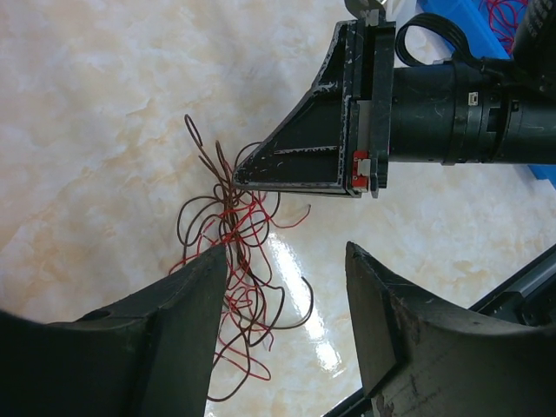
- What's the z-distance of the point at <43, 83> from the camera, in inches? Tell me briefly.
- The camera sees the point at <43, 83> at a depth of 10.4 inches.
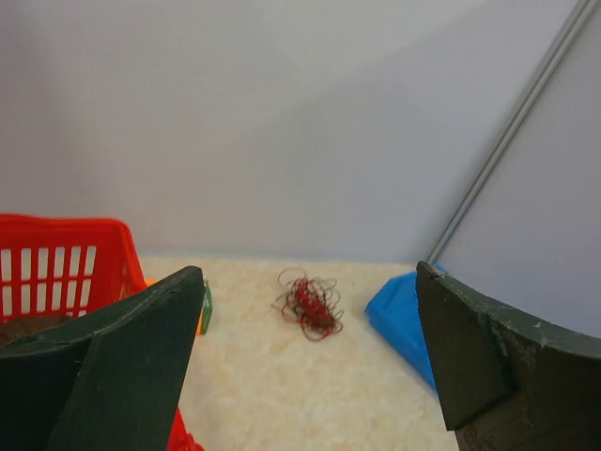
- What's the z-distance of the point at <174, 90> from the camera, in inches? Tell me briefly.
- The camera sees the point at <174, 90> at a depth of 24.4 inches.
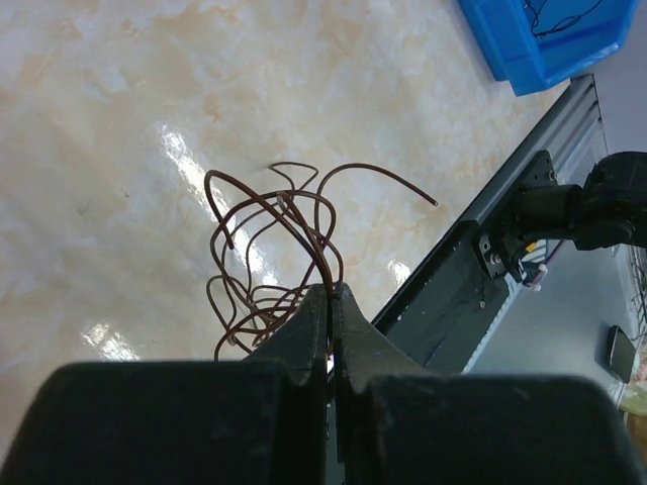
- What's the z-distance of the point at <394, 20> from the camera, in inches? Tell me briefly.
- The camera sees the point at <394, 20> at a depth of 13.3 inches.
